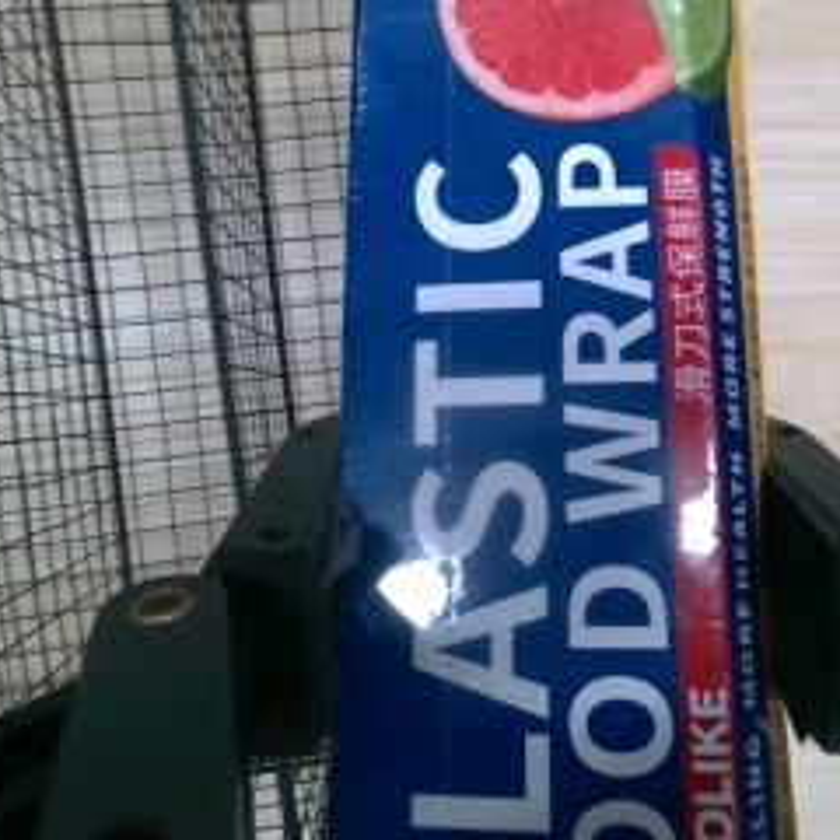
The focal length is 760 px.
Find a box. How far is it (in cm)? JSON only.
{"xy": [561, 708], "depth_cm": 7.8}
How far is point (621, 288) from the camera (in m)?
0.086
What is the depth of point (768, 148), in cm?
34.8
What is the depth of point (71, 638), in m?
0.310
